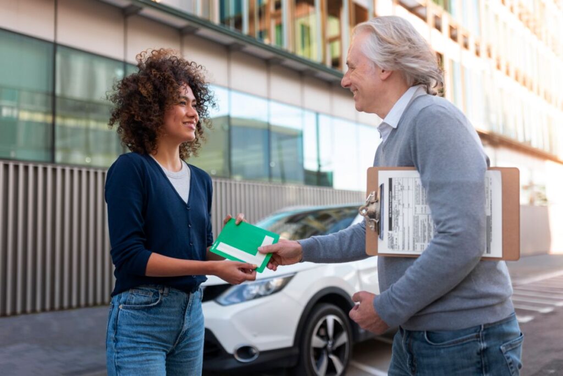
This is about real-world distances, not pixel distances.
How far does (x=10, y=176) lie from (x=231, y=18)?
6503 mm

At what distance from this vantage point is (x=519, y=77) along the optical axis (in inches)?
1254

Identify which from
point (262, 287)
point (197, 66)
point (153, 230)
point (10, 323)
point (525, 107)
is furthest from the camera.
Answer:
point (525, 107)

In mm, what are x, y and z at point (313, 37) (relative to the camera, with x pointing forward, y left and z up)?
(15789, -901, 4222)

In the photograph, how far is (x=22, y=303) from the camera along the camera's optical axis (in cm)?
873

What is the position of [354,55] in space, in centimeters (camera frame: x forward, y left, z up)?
(198, -26, 47)

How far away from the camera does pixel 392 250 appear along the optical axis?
1.81 meters

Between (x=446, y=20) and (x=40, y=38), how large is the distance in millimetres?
18351

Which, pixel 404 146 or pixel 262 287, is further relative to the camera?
pixel 262 287

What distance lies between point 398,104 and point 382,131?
12 centimetres

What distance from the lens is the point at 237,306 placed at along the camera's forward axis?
176 inches

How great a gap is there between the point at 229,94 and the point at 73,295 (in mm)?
5698

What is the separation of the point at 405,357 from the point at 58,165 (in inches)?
333

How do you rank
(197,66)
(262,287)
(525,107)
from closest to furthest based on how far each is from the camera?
(197,66) < (262,287) < (525,107)

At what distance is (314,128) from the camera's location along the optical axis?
1544cm

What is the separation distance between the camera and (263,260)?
91.7 inches

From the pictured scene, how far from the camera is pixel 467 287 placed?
1.69 m

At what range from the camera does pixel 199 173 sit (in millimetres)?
2619

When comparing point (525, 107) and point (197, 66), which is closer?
point (197, 66)

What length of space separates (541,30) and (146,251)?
3978 centimetres

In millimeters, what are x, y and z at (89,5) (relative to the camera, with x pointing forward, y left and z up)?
(9953, 3395, 3215)

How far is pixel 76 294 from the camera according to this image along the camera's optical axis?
9.38 meters
